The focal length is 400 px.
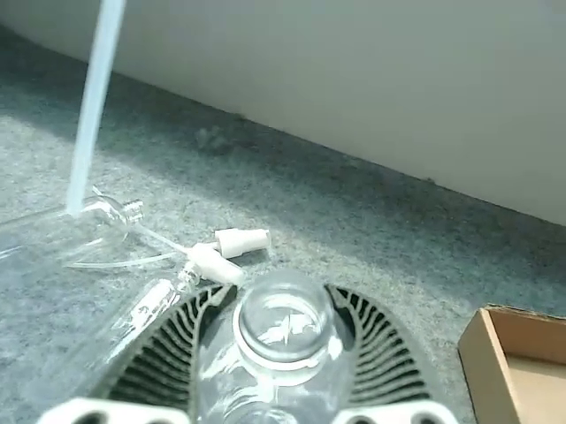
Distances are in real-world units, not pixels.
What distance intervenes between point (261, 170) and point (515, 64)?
0.26 meters

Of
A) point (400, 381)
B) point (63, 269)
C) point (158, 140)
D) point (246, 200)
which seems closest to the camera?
point (400, 381)

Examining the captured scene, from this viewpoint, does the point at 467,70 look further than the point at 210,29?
No

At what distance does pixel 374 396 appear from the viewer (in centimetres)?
8.4

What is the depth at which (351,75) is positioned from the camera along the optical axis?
0.43 meters

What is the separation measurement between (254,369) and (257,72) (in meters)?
0.42

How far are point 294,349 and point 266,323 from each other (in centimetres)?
1.0

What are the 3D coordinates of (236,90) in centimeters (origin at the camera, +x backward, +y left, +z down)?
(-49.6, 7.1, -15.2)

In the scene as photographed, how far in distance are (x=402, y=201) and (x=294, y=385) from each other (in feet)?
1.12

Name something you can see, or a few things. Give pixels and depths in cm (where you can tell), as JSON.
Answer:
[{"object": "open bottle", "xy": [283, 321], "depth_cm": 11.0}, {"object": "tube", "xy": [92, 105]}]

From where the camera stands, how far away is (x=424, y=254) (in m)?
0.36

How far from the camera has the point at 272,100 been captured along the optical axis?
1.588 feet

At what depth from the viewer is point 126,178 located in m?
0.38

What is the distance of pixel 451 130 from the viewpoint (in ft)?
1.39

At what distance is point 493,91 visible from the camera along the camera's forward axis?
1.271 feet

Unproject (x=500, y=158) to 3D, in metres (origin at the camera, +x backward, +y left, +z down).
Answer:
(-0.419, -0.216, -0.057)

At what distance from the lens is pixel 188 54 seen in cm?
49.5

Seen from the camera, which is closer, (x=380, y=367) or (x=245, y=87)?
(x=380, y=367)
